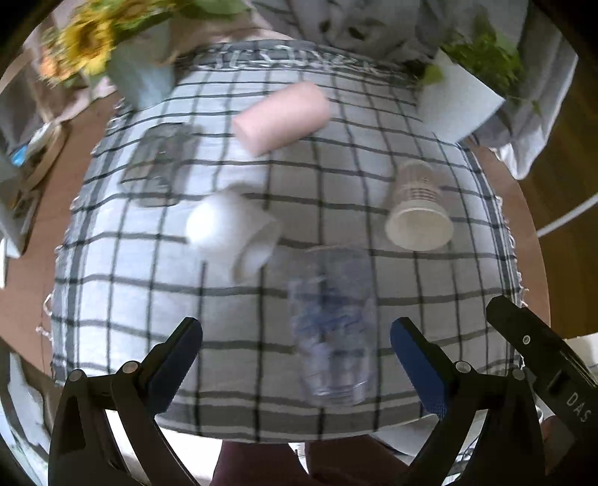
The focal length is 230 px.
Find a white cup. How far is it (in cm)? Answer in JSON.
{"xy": [235, 237], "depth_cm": 16.3}
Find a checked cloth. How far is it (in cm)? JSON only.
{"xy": [129, 277], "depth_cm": 20.5}
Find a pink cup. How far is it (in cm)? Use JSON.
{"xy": [298, 110], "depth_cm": 22.5}
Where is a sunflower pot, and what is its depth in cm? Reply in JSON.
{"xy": [142, 88], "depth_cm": 24.2}
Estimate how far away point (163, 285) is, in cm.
20.8
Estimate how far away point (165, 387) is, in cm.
6.6
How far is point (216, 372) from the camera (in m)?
0.188
